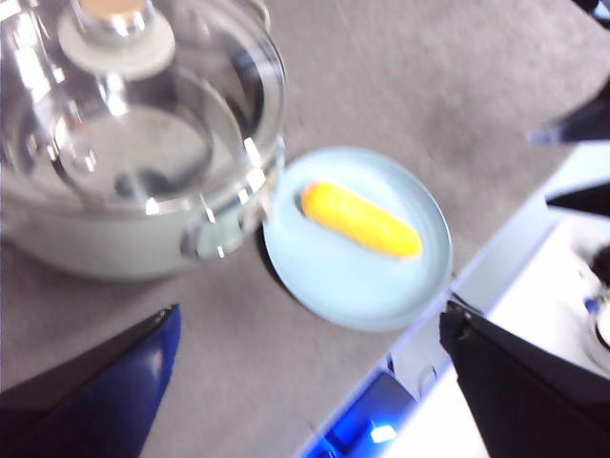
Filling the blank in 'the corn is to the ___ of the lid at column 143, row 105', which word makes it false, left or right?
Left
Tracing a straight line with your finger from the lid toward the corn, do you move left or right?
Right
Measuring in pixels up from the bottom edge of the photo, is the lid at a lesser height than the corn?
No
